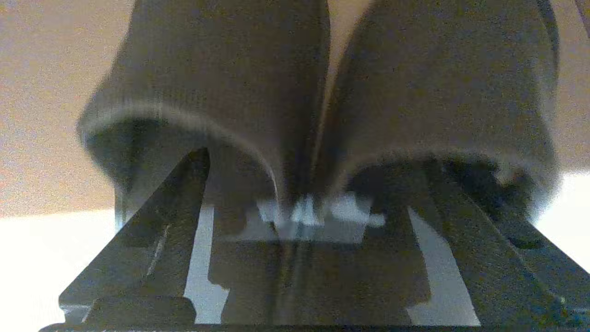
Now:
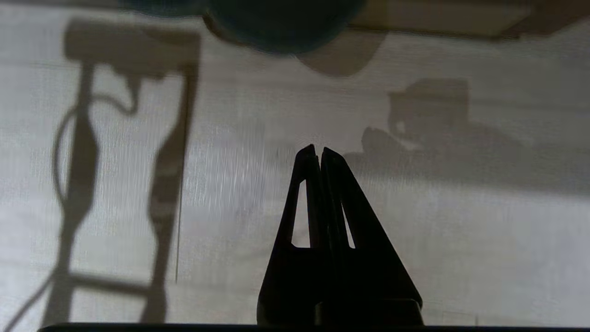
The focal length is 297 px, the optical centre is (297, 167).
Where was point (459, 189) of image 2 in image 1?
out of view
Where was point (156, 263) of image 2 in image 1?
out of view
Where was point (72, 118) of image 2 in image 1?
out of view
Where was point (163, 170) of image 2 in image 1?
out of view
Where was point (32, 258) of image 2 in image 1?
out of view
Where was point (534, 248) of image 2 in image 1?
out of view
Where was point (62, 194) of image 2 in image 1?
out of view
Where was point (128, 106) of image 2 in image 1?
out of view
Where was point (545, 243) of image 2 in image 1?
out of view
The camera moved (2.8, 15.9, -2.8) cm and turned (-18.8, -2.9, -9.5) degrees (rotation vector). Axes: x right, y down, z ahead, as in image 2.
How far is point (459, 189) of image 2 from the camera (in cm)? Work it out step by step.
In image 1: out of view, so can't triangulate
Depth: about 24.8 cm
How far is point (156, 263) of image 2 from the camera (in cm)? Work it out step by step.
In image 1: out of view, so can't triangulate
Depth: about 28.0 cm
